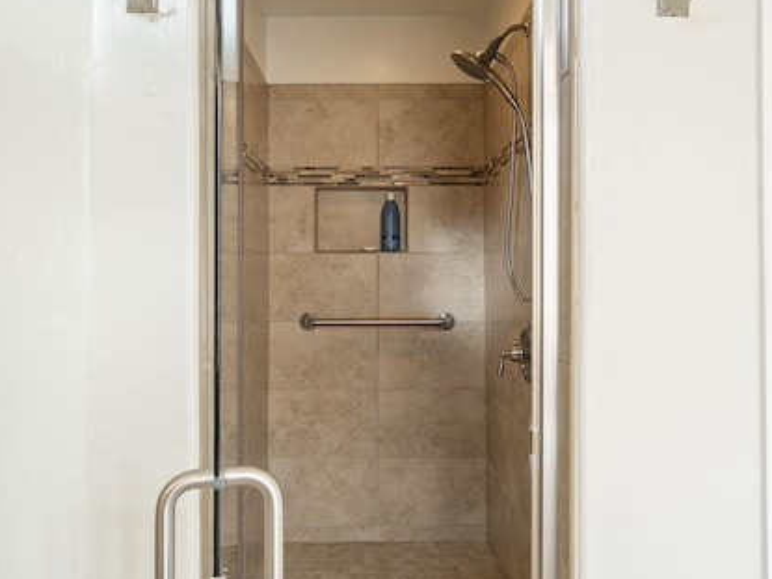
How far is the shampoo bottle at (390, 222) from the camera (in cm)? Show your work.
Edge pixels: (390, 193), (390, 253)
Real span ≈ 28.3 cm
Span in the image = 253 - 193 = 60 px
Focal length ≈ 550 px
Distance = focal length × real span / span in the image = 550 × 28.3 / 60 = 259.4 cm
